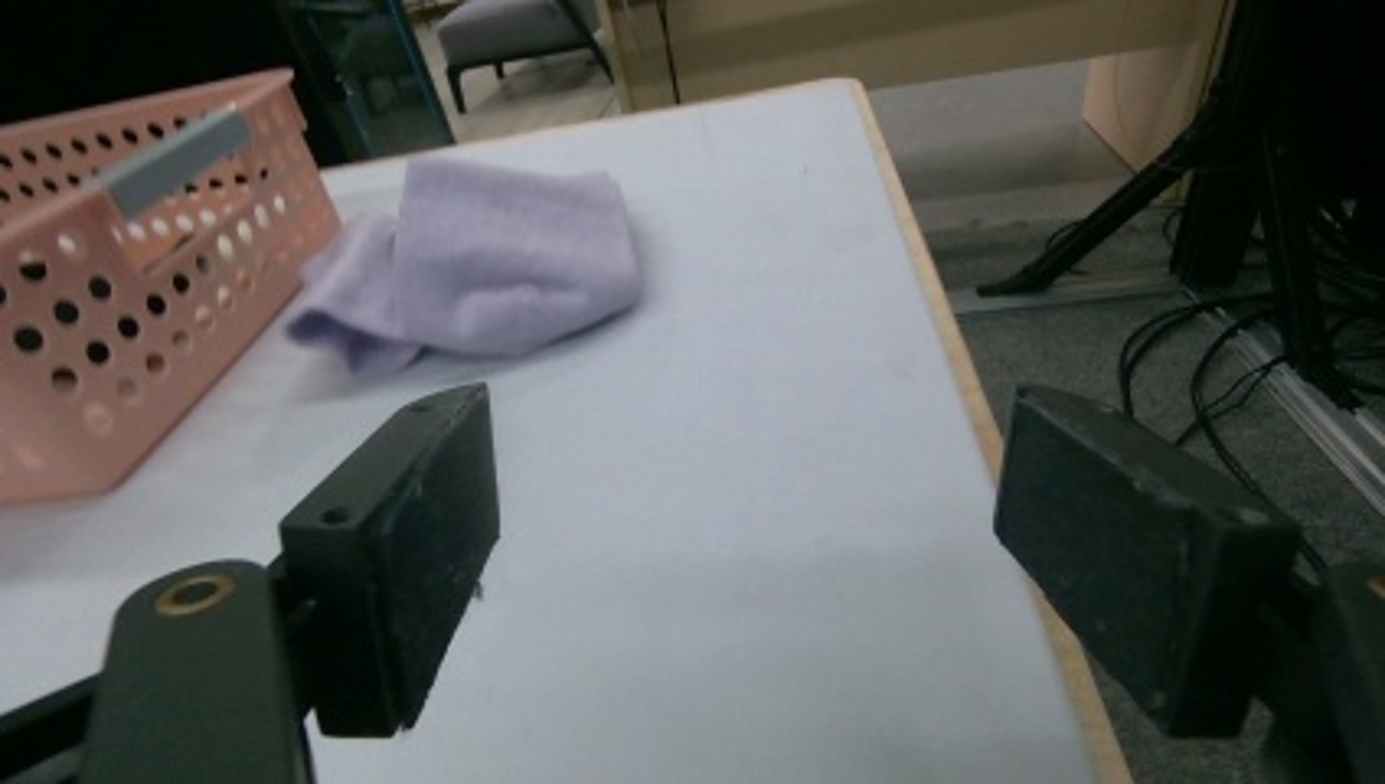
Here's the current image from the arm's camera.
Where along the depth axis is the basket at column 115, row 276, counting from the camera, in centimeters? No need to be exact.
24 cm
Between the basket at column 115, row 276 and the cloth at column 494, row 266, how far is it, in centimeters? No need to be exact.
12 cm
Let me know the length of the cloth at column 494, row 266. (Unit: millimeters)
131 mm
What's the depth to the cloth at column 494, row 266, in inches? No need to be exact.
10 in
